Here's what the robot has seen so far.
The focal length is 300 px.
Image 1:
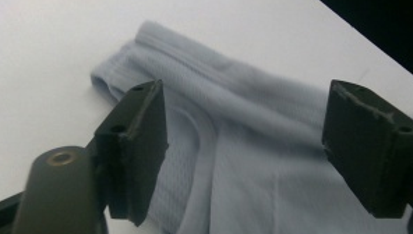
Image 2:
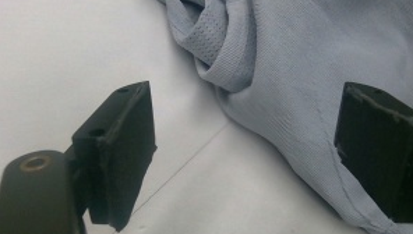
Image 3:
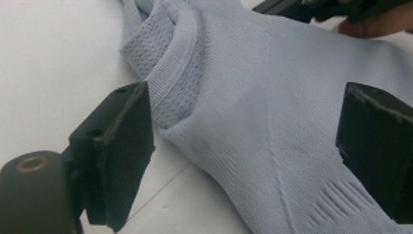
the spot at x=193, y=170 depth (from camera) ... 0.172 meters.
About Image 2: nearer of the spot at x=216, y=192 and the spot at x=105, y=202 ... The spot at x=105, y=202.
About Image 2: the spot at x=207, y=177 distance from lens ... 0.178 meters.
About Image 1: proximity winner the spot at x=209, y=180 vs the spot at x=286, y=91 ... The spot at x=209, y=180.
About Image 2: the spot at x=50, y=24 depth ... 0.213 meters.
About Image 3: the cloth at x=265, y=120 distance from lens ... 0.160 meters.
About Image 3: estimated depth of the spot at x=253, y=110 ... 0.160 meters.
